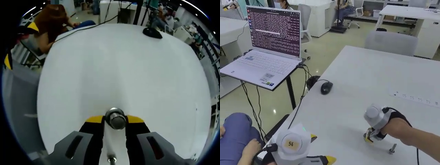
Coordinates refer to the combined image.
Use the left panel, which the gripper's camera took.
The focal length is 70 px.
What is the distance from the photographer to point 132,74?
17.0cm

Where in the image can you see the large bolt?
(116, 118)

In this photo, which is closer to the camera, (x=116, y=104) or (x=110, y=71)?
(x=116, y=104)

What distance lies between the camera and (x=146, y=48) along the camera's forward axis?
20.9 cm

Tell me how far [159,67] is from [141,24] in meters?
1.705

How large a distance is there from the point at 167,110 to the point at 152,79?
0.095 metres

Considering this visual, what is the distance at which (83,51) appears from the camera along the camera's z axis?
0.193 m

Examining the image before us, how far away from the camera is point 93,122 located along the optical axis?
81 millimetres

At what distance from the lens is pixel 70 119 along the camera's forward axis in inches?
4.96

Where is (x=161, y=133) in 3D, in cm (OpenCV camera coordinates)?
(12.1, 12.2, 11.8)

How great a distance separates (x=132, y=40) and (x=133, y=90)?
0.600 ft

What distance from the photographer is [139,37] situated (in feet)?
0.763

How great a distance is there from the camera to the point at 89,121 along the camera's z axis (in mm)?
81

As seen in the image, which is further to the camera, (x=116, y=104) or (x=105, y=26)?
(x=105, y=26)

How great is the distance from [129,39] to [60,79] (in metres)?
0.253

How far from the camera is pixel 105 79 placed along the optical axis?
0.532ft

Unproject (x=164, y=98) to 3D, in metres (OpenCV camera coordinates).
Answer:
(0.133, 0.037, 0.150)

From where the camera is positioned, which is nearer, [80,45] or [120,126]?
[120,126]
